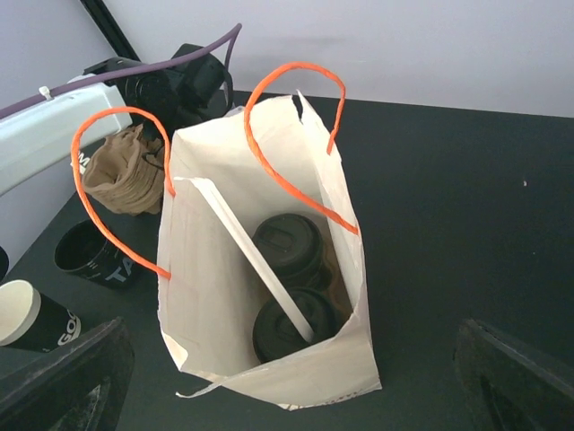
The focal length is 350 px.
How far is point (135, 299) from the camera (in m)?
0.548
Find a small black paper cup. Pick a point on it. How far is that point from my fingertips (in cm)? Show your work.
Where the fingertips would meet: at (293, 338), depth ~ 9.6 cm
Small black paper cup: at (91, 265), depth ~ 48.4 cm
Forward = object depth - fingertip depth = 48.4 - 9.6 = 38.8 cm
Right of the fingertips ~ -27.0 cm
Down from the fingertips ~ 3.4 cm
Straight-line distance = sqrt(forward**2 + right**2 + down**2) = sqrt(38.8**2 + (-27.0)**2 + 3.4**2) = 47.4 cm
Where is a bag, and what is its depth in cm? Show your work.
Position in the image: (224, 215)
Edge pixels: (208, 122), (245, 393)
Apparent size = sqrt((245 - 208)**2 + (393 - 122)**2) = 274 px
Physical size ~ 22.7 cm
Distance = focal length * physical size / apparent size = 350 * 22.7 / 274 = 29.0 cm
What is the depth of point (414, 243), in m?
0.485
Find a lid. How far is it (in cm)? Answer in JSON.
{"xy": [288, 238], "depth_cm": 40.3}
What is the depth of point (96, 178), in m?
0.576
